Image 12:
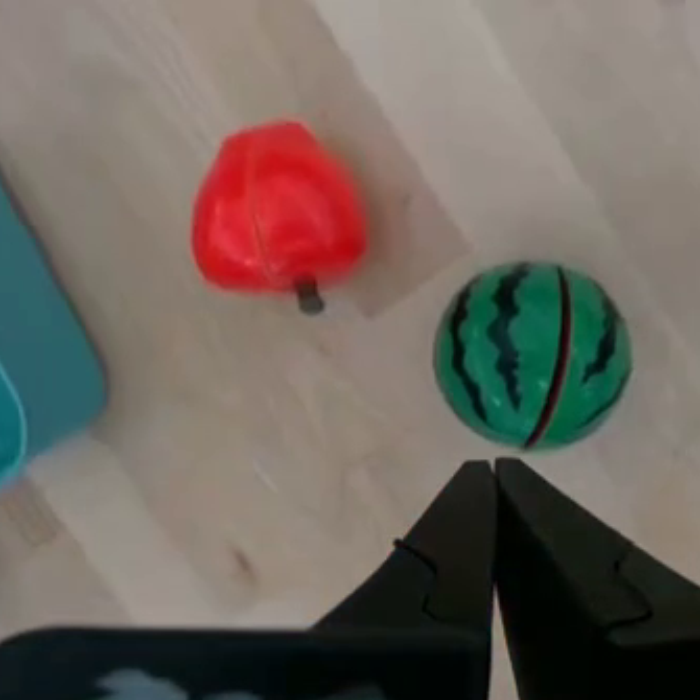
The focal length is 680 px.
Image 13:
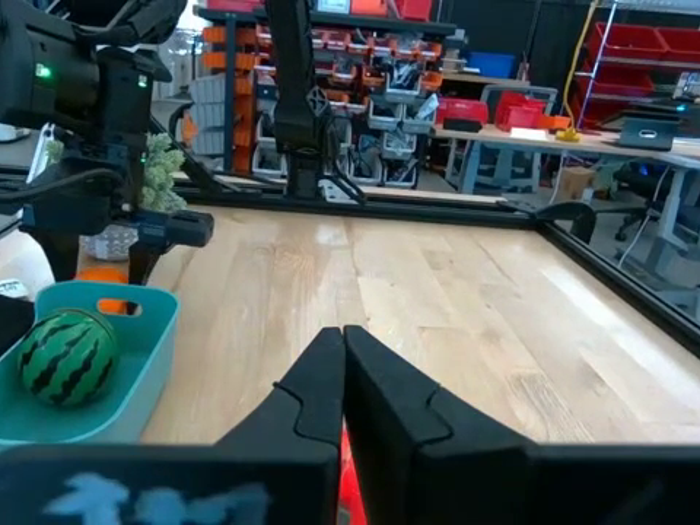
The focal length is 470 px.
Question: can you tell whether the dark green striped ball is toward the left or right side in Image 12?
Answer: Right.

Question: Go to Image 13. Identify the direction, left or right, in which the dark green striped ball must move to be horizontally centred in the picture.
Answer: Right.

